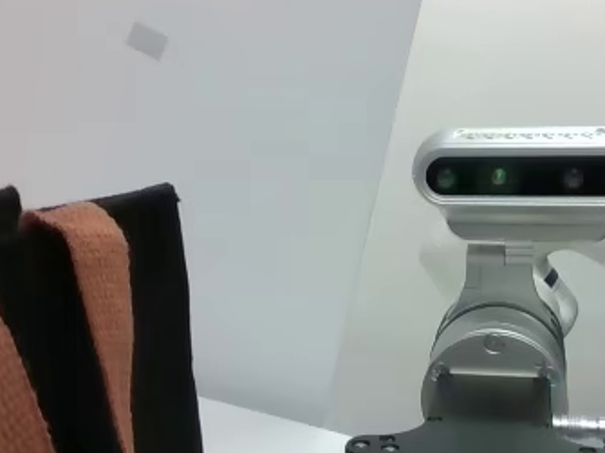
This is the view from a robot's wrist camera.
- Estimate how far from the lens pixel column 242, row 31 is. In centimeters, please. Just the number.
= 84.9
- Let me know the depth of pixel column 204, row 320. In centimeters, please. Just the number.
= 87.4
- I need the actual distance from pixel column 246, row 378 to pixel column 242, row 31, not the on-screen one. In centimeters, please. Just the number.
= 27.2
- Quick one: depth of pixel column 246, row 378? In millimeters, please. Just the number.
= 875
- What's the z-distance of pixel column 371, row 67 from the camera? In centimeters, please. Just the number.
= 84.3
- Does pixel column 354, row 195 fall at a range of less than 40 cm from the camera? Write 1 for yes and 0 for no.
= 0
